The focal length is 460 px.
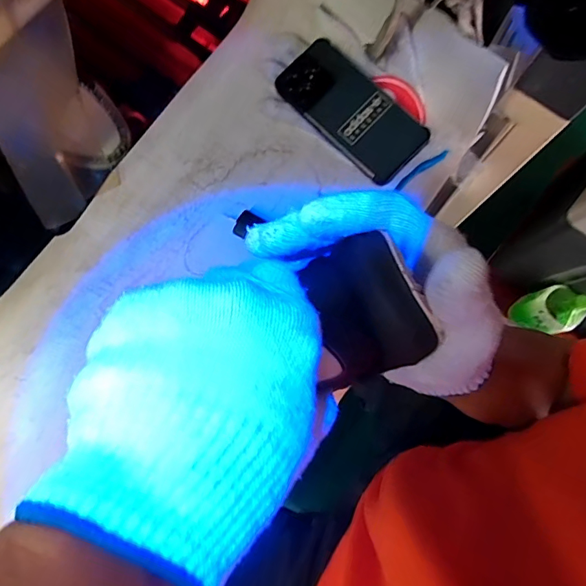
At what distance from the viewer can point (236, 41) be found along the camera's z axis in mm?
499

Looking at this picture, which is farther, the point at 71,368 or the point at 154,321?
the point at 71,368

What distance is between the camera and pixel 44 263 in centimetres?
47.2

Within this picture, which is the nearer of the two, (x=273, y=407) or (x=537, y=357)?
(x=273, y=407)

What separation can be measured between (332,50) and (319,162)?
0.124 meters

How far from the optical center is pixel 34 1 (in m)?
0.302

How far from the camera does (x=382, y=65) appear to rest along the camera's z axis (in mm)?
490

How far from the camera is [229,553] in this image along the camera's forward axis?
155mm

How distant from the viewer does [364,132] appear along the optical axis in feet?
1.568

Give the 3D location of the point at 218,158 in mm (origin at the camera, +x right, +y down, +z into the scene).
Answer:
(-80, -145, 493)

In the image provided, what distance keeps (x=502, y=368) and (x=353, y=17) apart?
394 millimetres

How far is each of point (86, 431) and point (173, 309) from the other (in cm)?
5.1

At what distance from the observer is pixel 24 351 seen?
1.498 ft

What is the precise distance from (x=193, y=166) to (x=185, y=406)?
38.8cm

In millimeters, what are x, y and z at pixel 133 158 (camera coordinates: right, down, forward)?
(-170, -143, 487)

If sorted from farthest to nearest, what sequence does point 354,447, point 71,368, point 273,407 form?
1. point 354,447
2. point 71,368
3. point 273,407

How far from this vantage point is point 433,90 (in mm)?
480

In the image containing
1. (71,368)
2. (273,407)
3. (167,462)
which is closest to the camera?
(167,462)

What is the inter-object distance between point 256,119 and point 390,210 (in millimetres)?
308

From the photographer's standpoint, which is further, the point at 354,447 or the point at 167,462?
the point at 354,447

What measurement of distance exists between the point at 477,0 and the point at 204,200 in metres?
0.301

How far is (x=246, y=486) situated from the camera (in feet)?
0.527

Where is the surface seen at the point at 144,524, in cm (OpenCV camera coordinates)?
(-4.5, 7.0, 13.8)
